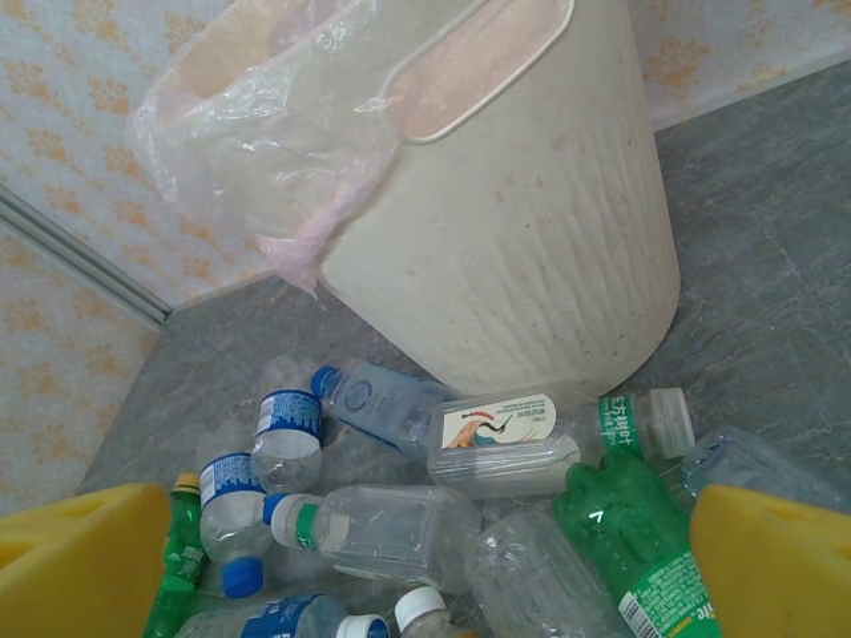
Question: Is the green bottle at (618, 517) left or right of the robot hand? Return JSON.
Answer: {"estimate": "right"}

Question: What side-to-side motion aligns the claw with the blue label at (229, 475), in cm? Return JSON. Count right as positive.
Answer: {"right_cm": -17.6}

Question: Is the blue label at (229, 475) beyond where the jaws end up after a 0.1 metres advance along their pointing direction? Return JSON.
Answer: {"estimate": true}

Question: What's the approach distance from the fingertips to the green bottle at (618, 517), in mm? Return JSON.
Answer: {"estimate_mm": 126}

